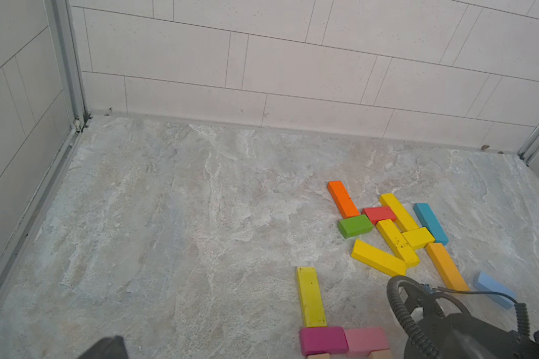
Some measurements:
hand lateral shift for the magenta block at pixel (x=322, y=340) ... 5 centimetres to the right.
the magenta block at pixel (x=322, y=340) distance along gripper axis ... 23 centimetres.
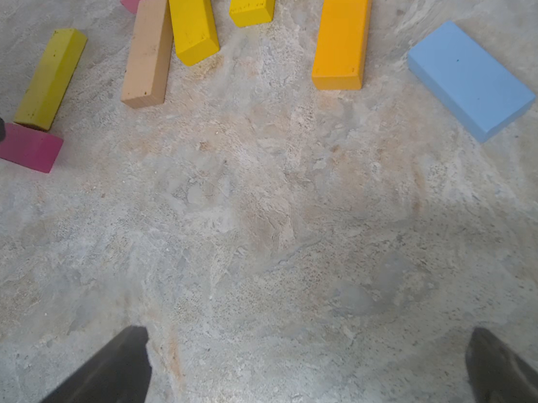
hand lateral shift for the light blue block at pixel (x=477, y=88) ... 9 centimetres to the right.
the light blue block at pixel (x=477, y=88) distance along gripper axis ... 10 centimetres.
